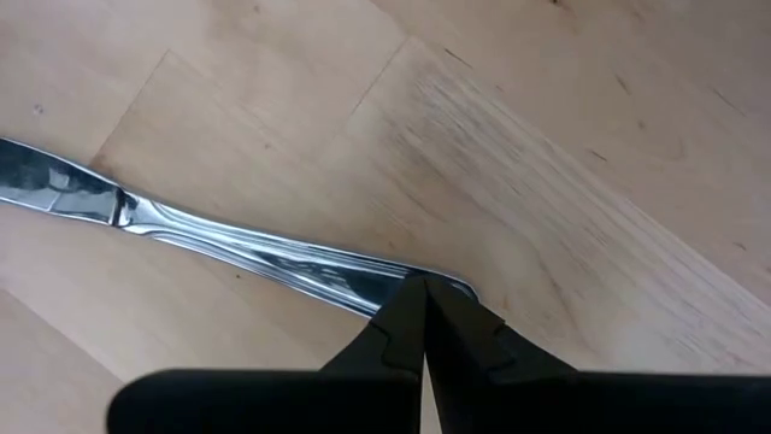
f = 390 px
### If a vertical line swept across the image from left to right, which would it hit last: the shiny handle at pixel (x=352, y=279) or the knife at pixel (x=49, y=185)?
the shiny handle

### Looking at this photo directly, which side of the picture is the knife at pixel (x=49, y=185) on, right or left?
left

